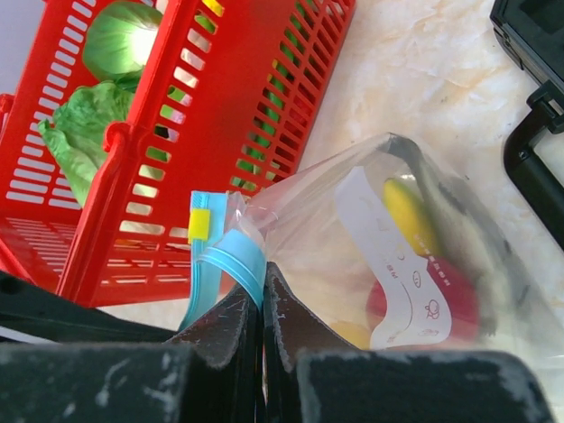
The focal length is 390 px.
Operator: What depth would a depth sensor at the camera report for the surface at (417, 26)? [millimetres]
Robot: 422 mm.
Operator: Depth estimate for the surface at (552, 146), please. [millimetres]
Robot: 319 mm.
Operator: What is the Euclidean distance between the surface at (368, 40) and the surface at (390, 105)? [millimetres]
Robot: 95 mm.
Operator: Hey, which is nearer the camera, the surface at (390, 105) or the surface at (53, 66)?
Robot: The surface at (390, 105).
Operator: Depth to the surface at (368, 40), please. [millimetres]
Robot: 457 mm.
